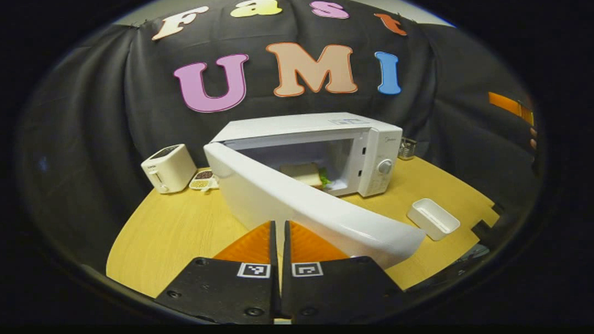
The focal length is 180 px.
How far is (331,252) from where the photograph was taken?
9.9cm

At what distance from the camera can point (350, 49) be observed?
0.57 metres

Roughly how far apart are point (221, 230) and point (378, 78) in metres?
0.90

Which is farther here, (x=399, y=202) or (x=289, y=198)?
(x=399, y=202)

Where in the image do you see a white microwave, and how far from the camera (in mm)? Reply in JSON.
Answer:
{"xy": [337, 126], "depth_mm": 362}

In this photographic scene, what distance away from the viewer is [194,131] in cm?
62.1

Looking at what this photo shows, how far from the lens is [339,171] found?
48.5 centimetres

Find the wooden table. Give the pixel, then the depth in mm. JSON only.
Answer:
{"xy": [175, 230], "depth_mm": 348}

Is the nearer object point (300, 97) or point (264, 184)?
point (264, 184)

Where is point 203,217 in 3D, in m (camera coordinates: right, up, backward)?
(-0.247, -0.158, -0.408)

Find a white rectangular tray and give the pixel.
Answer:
[432, 218]

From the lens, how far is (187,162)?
591mm

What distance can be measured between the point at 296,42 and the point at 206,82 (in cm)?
39.7

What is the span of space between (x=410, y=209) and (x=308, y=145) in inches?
14.43

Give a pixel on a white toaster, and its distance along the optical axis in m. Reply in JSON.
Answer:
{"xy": [168, 167], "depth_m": 0.459}

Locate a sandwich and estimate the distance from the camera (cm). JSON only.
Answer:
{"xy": [307, 172], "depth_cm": 45.5}

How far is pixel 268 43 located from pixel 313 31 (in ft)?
0.67

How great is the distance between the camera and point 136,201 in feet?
1.79

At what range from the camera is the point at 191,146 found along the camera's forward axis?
2.123ft

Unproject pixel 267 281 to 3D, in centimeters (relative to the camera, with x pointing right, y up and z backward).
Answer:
(-1.2, -6.0, -6.4)

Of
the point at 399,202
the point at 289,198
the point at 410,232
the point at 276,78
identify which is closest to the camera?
the point at 410,232

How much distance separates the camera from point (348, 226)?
0.399 feet
